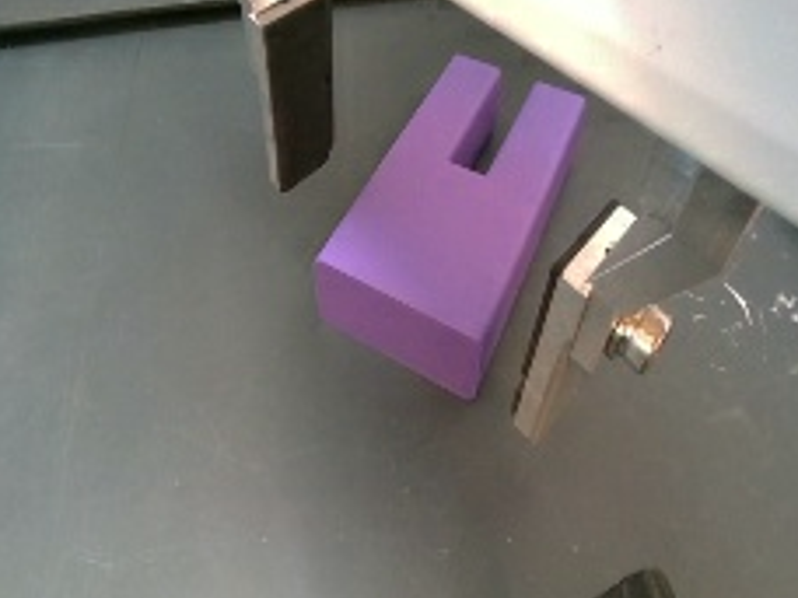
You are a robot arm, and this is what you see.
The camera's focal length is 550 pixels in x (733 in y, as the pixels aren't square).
How much jaw opening does the block require? Reply in plain English.
Looks like 0.052 metres.
How big is the block along its longest side? Reply in plain English.
Around 0.100 metres long.
So how far away from us is the block in this picture? Reply in plain English.
About 0.154 metres.
